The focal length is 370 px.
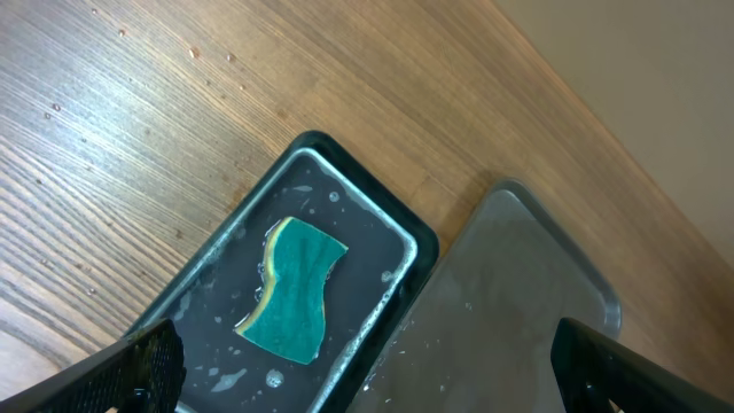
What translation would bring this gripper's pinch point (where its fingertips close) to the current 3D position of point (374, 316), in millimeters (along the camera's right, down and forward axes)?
(8, 78, 288)

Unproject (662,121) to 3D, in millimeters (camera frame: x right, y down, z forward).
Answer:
(429, -126, 536)

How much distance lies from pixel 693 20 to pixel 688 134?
0.181 m

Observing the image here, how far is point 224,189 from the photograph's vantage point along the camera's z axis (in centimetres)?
34.5

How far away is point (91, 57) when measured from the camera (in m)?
0.313

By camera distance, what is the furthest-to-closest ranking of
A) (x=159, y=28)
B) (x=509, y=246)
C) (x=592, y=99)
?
1. (x=592, y=99)
2. (x=509, y=246)
3. (x=159, y=28)

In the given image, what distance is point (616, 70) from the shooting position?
0.512m

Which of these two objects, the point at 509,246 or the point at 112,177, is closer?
the point at 112,177

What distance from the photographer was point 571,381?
86mm

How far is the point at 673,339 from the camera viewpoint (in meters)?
0.595

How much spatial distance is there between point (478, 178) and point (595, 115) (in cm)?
27.0

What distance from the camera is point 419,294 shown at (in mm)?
396

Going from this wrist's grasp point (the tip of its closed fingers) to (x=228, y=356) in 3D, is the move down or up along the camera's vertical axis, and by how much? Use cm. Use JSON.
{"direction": "down", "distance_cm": 9.7}

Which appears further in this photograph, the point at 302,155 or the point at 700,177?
the point at 700,177

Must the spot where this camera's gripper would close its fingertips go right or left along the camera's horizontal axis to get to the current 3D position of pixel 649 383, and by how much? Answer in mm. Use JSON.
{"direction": "right", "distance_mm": 50}

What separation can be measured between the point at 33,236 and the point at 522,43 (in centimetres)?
60.2

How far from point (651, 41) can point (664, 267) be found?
366 millimetres

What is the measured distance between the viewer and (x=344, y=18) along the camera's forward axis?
42.0 centimetres

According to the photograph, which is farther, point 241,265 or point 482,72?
point 482,72

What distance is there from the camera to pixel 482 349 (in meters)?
0.439

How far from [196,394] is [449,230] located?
0.304 metres

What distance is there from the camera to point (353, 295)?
0.378 metres

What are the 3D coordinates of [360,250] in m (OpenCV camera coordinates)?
(-0.007, 0.045, 0.387)

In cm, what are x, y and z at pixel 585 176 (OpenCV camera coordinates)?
(32.7, -4.7, 55.5)

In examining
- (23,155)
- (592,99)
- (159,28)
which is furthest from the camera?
(592,99)

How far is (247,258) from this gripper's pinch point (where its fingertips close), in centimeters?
27.0

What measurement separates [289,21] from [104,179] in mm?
237
